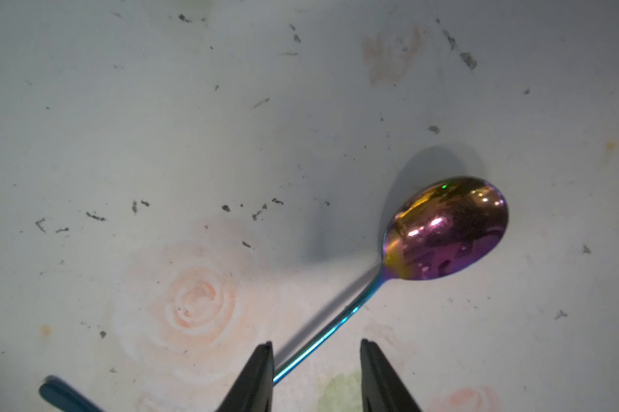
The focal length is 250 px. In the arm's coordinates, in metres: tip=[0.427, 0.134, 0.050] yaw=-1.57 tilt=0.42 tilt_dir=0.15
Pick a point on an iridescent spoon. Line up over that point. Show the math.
Iridescent spoon: pixel (447, 229)
Spot straight below the gripper: (315, 307)
Gap right in the picture ≈ 0.058 m
Gap up in the picture ≈ 0.041 m
Picture right, in the arm's axes = (cos(yaw), sin(yaw)) = (cos(-1.57), sin(-1.57)) = (0.001, -1.000)
Picture up, in the arm's axes = (-sin(yaw), cos(yaw)) = (1.000, 0.001)
Move = gap right × picture right + gap up × picture up = 0.058 × (0.001, -1.000) + 0.041 × (1.000, 0.001) = (0.041, -0.058) m
New position = tip + move = (0.427, 0.134) + (0.041, -0.058) = (0.468, 0.076) m
Distance to move = √(0.041² + (-0.058)²) = 0.071 m
Lined up already (within 0.02 m)? 0.071 ≥ 0.02, so no
